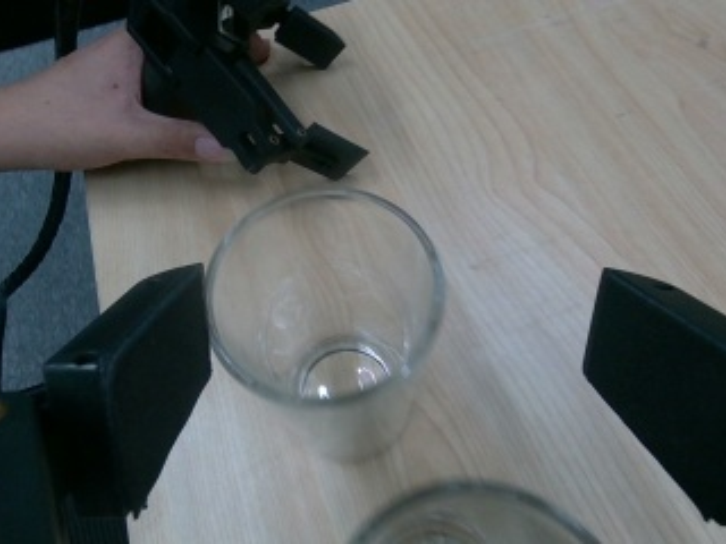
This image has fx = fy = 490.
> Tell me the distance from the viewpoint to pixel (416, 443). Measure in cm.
21.3 cm
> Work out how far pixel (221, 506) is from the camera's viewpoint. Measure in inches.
8.0 in
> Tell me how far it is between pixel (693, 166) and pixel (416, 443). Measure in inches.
8.6 in
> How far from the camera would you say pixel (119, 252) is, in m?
0.267 m
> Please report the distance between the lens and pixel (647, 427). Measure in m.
0.084 m
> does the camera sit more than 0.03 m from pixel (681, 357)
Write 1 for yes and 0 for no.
1
